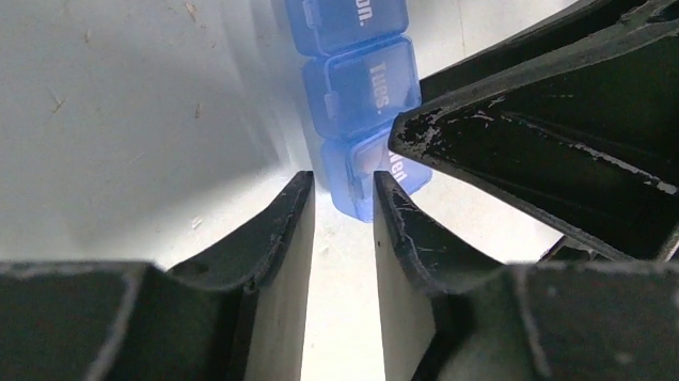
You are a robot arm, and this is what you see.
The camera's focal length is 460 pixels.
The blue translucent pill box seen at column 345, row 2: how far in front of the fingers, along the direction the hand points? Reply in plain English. The remaining forward travel before the fingers are even with the blue translucent pill box seen at column 345, row 2 is 0.036 meters.
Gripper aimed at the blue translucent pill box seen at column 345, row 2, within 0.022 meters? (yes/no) No
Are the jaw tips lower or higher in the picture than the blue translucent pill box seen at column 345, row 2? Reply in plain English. The jaw tips are lower in the picture.
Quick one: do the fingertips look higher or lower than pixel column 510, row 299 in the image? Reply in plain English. The fingertips are higher in the image.
